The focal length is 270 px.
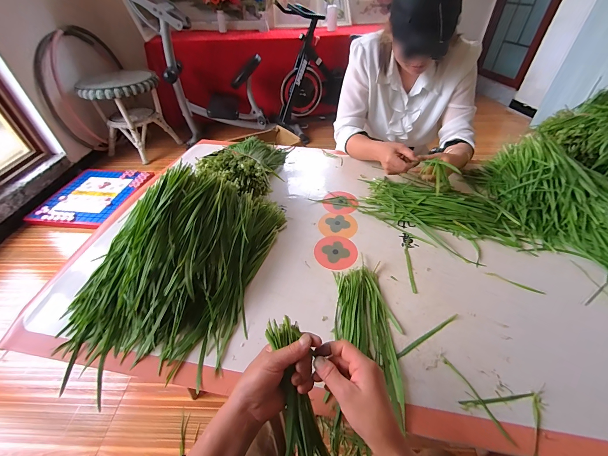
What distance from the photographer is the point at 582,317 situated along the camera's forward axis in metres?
0.487

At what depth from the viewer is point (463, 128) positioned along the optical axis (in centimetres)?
84.1

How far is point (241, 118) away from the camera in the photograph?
2.333 metres

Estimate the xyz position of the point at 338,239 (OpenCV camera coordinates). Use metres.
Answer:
(0.079, 0.027, 0.631)

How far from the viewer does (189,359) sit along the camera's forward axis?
44.4cm

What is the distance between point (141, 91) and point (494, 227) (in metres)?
2.288

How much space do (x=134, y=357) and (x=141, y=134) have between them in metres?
2.160

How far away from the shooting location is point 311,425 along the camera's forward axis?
0.340 meters

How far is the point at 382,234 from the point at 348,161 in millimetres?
350

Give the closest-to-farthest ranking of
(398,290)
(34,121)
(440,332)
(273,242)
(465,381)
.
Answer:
(465,381)
(440,332)
(398,290)
(273,242)
(34,121)

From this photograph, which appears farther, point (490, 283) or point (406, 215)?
point (406, 215)

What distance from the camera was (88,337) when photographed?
46.7 centimetres

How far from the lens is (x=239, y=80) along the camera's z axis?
2.193 metres

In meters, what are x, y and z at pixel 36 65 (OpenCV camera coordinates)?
(-1.716, -1.043, 1.747)

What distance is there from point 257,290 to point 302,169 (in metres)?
0.462

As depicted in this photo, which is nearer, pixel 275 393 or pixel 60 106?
pixel 275 393

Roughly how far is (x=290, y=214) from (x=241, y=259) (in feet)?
0.676

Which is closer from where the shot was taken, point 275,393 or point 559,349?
point 275,393

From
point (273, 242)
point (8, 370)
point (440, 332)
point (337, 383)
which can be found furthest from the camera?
point (8, 370)

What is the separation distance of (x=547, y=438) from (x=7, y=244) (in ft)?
7.463

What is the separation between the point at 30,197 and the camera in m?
1.696

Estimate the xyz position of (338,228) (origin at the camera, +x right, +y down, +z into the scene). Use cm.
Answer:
(8.3, 0.1, 66.0)

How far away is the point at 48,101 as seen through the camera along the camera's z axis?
184.8 cm
